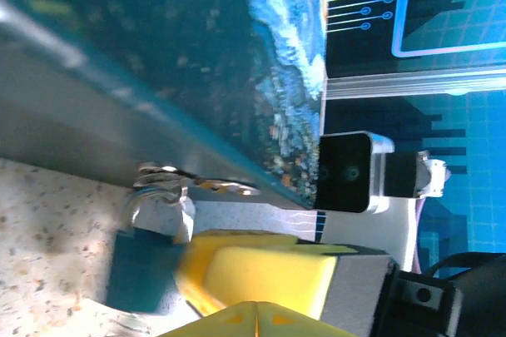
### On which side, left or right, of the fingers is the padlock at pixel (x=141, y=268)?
left

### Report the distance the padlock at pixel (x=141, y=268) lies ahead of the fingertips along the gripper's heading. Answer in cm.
5.3 cm

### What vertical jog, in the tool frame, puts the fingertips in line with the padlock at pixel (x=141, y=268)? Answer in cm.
down 2.6 cm

